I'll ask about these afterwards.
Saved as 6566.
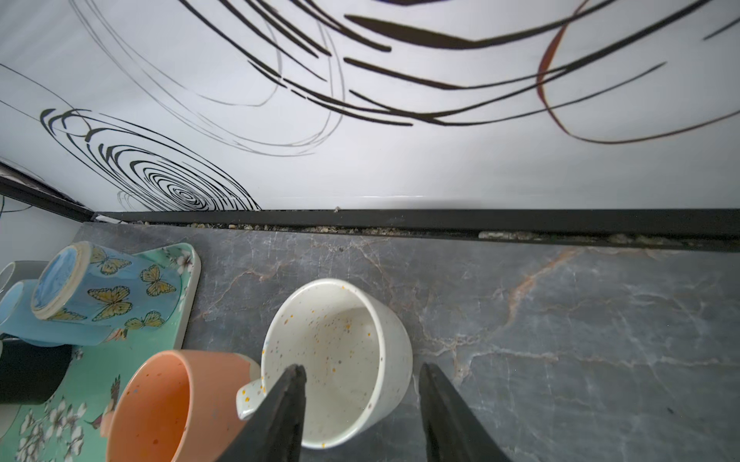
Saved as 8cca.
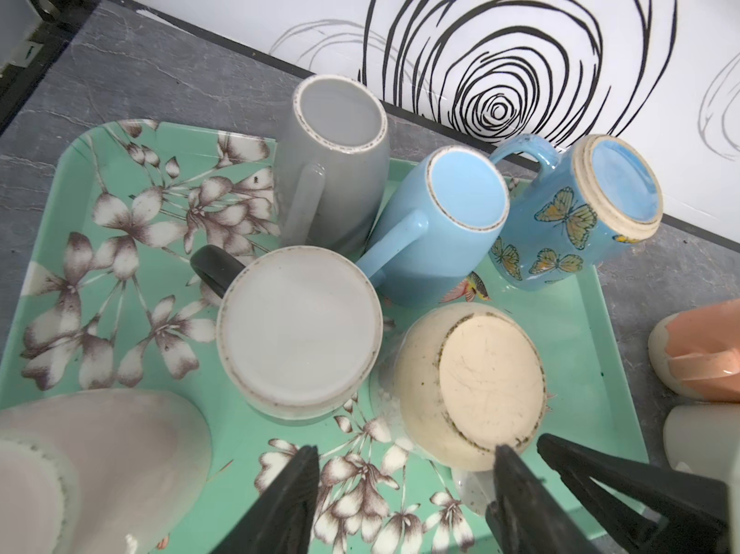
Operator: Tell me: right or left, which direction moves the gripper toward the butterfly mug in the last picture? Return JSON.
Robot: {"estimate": "right"}
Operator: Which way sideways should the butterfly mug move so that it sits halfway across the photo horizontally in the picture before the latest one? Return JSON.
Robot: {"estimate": "right"}
